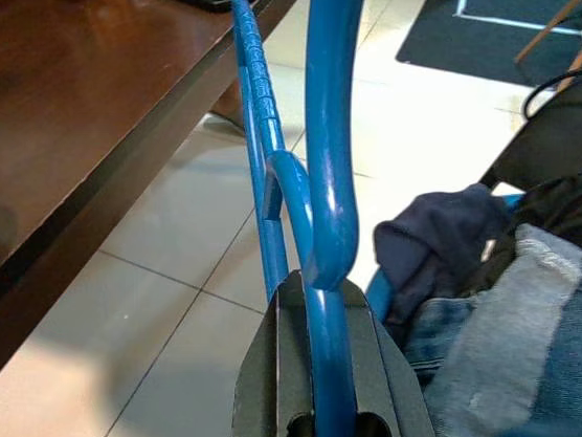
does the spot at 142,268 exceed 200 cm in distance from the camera no
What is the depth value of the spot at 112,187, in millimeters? 315 mm
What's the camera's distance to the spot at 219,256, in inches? 43.6 in
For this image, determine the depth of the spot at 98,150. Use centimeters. 30.7 cm
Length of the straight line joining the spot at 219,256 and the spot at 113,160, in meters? 0.810 m
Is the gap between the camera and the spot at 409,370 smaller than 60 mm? no
